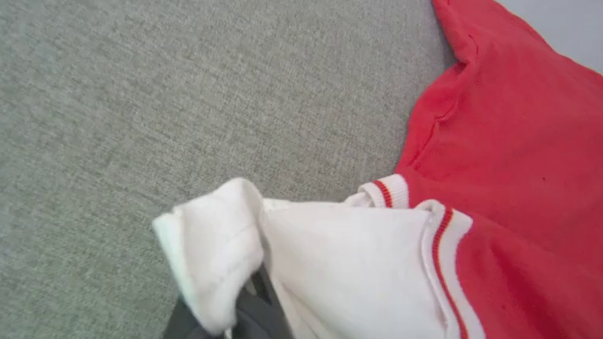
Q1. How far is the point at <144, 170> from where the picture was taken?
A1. about 119 millimeters

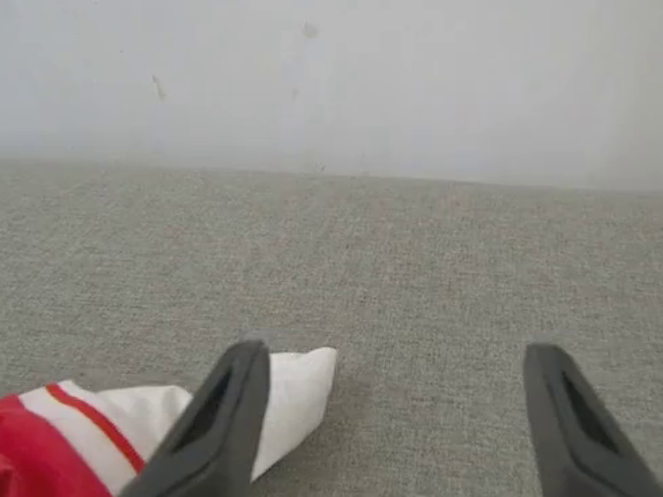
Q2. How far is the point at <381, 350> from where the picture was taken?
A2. about 270 millimeters

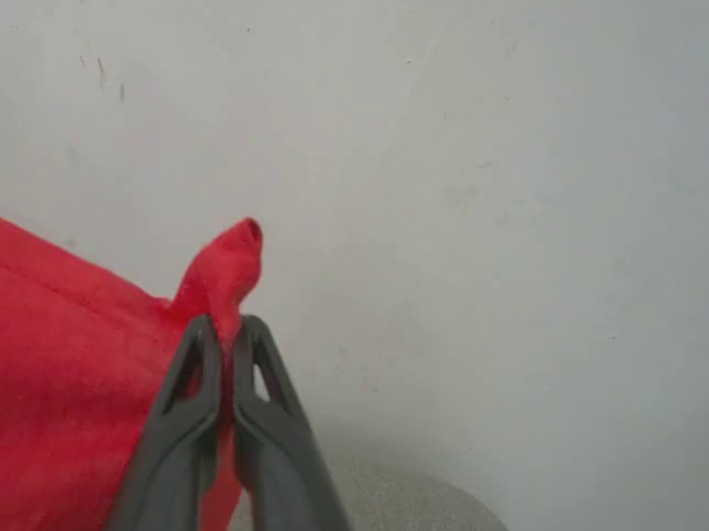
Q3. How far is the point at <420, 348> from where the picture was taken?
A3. about 502 millimeters

